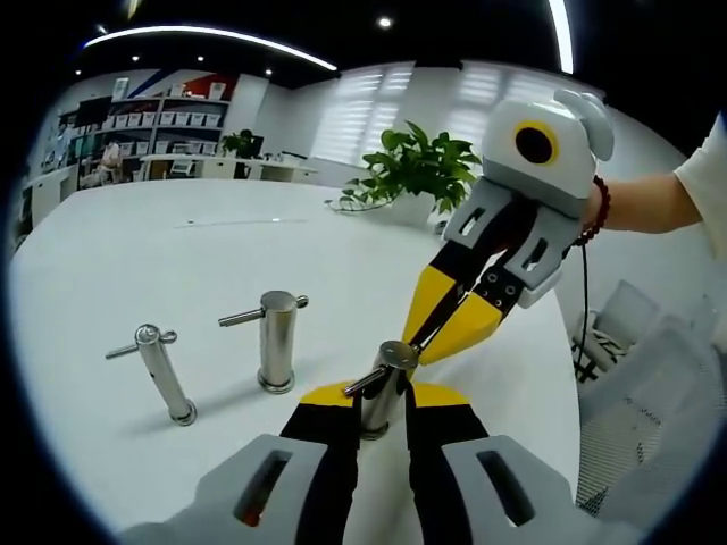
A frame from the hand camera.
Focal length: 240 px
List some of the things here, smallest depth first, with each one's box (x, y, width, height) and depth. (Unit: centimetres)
green potted plant: [327, 121, 155, 104]; 69.3 cm
green potted plant: [222, 129, 31, 30]; 246.6 cm
white window blind: [311, 64, 101, 102]; 297.4 cm
white storage bin: [204, 114, 16, 13]; 312.5 cm

